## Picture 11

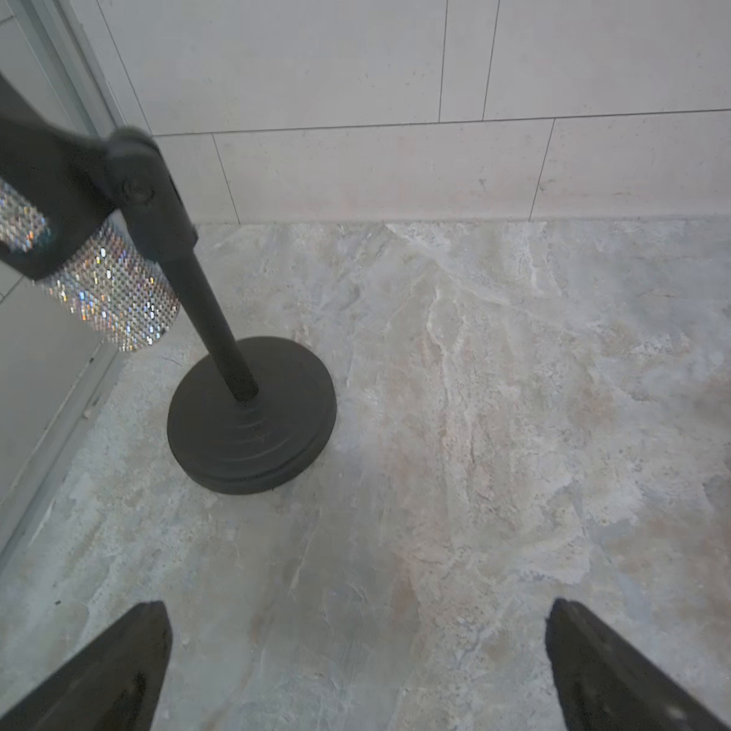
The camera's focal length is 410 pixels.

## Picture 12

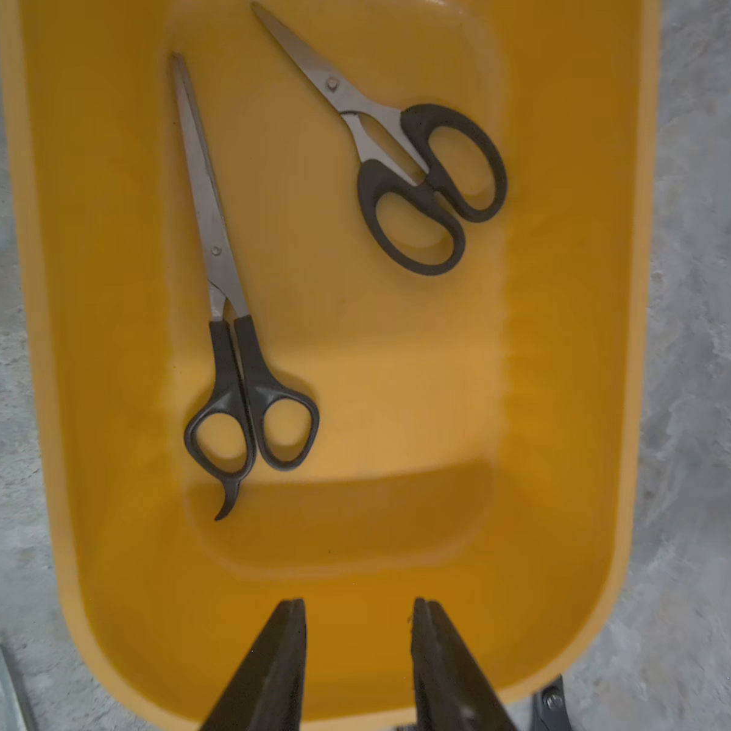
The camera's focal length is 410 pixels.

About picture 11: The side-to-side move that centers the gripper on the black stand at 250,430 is 6.6 centimeters left.
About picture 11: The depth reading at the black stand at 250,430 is 24.1 centimeters.
